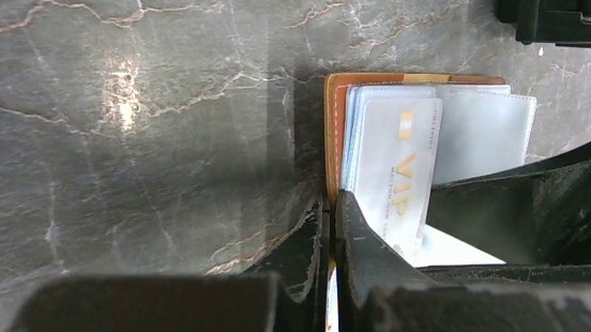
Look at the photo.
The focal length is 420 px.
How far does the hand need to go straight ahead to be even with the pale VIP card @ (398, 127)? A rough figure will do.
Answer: Approx. 3 centimeters.
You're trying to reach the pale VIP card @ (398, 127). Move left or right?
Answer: Pretty sure it's right.
